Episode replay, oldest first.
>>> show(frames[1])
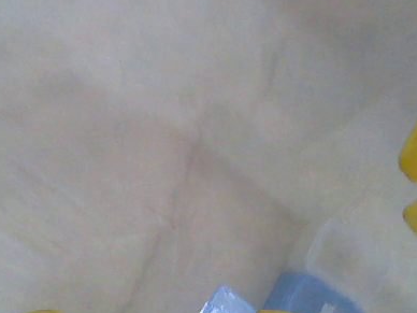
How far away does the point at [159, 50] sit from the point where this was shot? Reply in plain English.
The range from the camera to the point at [159, 50] is 228 mm.
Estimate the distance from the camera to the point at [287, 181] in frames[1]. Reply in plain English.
From the look of it, the point at [287, 181] in frames[1] is 233 mm from the camera.
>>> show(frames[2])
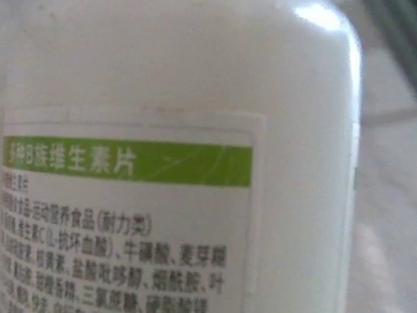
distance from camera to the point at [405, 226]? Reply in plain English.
The point at [405, 226] lies at roughly 272 mm from the camera.
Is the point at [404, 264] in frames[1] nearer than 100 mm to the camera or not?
no
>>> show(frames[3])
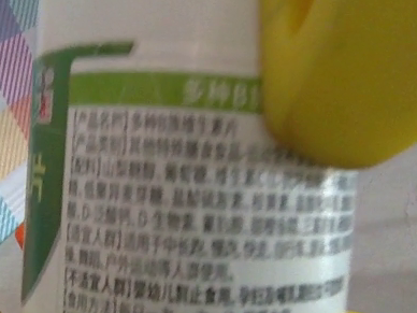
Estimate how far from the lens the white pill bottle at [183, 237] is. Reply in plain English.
The camera sees the white pill bottle at [183, 237] at a depth of 47 mm.
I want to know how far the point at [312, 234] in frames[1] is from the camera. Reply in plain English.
The camera is separated from the point at [312, 234] in frames[1] by 231 mm.
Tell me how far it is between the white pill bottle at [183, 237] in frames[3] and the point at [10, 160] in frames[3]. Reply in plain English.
In the real scene, the white pill bottle at [183, 237] in frames[3] and the point at [10, 160] in frames[3] are separated by 654 mm, point to point.
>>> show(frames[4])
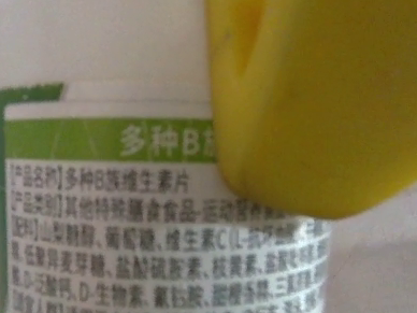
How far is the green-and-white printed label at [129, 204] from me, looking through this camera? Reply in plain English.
From the lens, the green-and-white printed label at [129, 204] is about 42 mm away.
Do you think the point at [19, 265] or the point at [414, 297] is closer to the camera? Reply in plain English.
Measured from the camera, the closer of the point at [19, 265] and the point at [414, 297] is the point at [19, 265].
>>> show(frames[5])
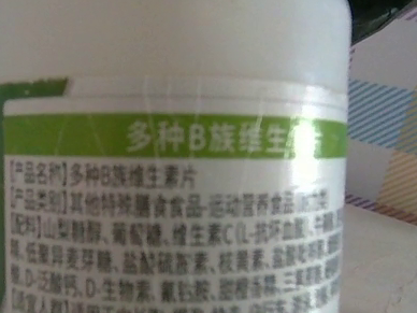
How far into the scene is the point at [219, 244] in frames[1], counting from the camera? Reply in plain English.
The point at [219, 244] in frames[1] appears at a camera distance of 214 mm.
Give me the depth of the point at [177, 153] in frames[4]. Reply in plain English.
The depth of the point at [177, 153] in frames[4] is 43 mm.
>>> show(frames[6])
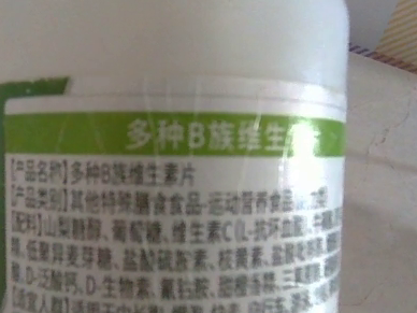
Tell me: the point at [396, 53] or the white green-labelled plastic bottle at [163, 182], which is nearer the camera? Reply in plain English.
Depth-wise, of the point at [396, 53] and the white green-labelled plastic bottle at [163, 182], the nearer is the white green-labelled plastic bottle at [163, 182].
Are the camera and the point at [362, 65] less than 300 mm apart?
no
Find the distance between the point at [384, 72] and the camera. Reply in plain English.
The point at [384, 72] appears at a camera distance of 566 mm.
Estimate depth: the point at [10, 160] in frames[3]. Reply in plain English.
The estimated depth of the point at [10, 160] in frames[3] from the camera is 625 mm.
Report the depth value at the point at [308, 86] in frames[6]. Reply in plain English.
The photo places the point at [308, 86] in frames[6] at a depth of 52 mm.
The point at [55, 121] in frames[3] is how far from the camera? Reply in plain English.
Relative to the camera, the point at [55, 121] in frames[3] sits at a depth of 49 mm.
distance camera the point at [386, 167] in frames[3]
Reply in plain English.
From the look of it, the point at [386, 167] in frames[3] is 538 mm from the camera.
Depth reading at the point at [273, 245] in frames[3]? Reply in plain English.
The point at [273, 245] in frames[3] sits 50 mm from the camera.
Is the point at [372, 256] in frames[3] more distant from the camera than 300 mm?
yes
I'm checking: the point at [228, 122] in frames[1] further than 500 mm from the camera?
no
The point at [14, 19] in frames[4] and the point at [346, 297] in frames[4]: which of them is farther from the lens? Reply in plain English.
Of the two, the point at [14, 19] in frames[4] and the point at [346, 297] in frames[4], the farther is the point at [346, 297] in frames[4].
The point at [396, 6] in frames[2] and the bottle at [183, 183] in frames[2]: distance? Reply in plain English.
A string stretched from the point at [396, 6] in frames[2] to the bottle at [183, 183] in frames[2] would measure 420 mm.
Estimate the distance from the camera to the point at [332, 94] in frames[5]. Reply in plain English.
From the look of it, the point at [332, 94] in frames[5] is 56 mm from the camera.
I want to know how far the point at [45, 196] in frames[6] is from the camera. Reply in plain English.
From the look of it, the point at [45, 196] in frames[6] is 45 mm from the camera.
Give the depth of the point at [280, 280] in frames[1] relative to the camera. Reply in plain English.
The distance between the lens and the point at [280, 280] in frames[1] is 216 mm.
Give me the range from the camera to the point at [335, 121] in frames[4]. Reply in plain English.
Looking through the camera, the point at [335, 121] in frames[4] is about 36 mm away.
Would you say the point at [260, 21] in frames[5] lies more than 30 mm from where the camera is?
yes
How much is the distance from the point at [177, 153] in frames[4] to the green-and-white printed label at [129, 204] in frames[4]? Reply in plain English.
From the point at [177, 153] in frames[4] to the green-and-white printed label at [129, 204] in frames[4] it is 7 mm.
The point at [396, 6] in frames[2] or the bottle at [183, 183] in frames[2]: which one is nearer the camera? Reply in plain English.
The point at [396, 6] in frames[2] and the bottle at [183, 183] in frames[2] differ in depth, and the closer of them is the bottle at [183, 183] in frames[2].
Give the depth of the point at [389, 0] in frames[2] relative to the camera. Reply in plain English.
Measured from the camera, the point at [389, 0] in frames[2] is 410 mm away.
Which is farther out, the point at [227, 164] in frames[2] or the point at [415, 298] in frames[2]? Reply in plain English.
Of the pair the point at [227, 164] in frames[2] and the point at [415, 298] in frames[2], the one farther out is the point at [415, 298] in frames[2].
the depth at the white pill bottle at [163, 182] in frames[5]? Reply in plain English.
In camera coordinates, the white pill bottle at [163, 182] in frames[5] has a depth of 44 mm.
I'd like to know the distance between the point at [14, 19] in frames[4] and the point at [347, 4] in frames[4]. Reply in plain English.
A string stretched from the point at [14, 19] in frames[4] to the point at [347, 4] in frames[4] would measure 36 mm.
